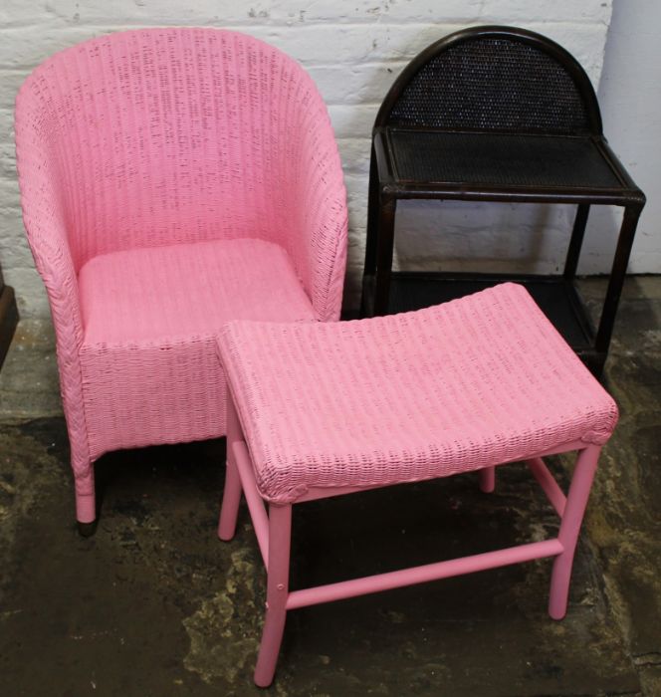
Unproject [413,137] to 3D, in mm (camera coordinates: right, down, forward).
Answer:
(167, -422, 1996)

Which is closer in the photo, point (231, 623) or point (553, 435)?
point (553, 435)

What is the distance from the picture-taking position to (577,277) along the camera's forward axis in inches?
103

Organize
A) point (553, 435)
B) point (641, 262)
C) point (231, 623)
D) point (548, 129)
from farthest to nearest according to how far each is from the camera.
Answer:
point (641, 262) → point (548, 129) → point (231, 623) → point (553, 435)

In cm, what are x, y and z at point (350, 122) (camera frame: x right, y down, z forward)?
(4, -49, 217)

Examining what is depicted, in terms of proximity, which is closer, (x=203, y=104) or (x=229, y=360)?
(x=229, y=360)

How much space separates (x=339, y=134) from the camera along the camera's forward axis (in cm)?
218

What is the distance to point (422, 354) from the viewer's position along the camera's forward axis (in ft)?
5.17

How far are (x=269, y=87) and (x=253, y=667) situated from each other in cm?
105

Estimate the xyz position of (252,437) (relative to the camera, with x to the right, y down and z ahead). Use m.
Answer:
(-0.11, 0.12, 1.40)

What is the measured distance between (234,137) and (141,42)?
24 centimetres

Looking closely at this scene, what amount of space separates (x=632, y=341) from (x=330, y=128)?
1.04m

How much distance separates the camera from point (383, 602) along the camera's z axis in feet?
5.73

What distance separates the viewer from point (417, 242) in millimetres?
2406

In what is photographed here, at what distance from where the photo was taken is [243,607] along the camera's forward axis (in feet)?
5.68

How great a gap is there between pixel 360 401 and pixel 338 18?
935 mm

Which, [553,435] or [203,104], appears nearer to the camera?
[553,435]

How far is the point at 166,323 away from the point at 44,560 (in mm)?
491

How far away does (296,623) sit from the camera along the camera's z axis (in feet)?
5.59

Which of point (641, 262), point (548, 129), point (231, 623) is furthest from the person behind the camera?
point (641, 262)

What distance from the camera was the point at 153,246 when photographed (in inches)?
78.5

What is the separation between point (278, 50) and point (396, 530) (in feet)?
3.06

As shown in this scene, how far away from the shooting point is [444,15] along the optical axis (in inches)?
80.3
